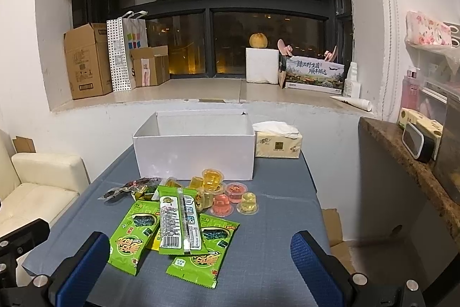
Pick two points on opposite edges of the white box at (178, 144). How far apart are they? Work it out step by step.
Physical span: about 28.3 cm
Edge pixels: (133, 144), (254, 144)
Span in pixels = 254 - 133 = 121 px
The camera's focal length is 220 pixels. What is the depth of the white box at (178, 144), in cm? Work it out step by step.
Depth = focal length * physical span / span in pixels = 220 * 28.3 / 121 = 51.5 cm
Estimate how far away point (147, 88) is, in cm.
100.4
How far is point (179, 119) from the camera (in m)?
0.671
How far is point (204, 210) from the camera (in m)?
0.446
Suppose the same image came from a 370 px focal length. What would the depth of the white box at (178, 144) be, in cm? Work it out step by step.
Depth = focal length * physical span / span in pixels = 370 * 28.3 / 121 = 86.5 cm
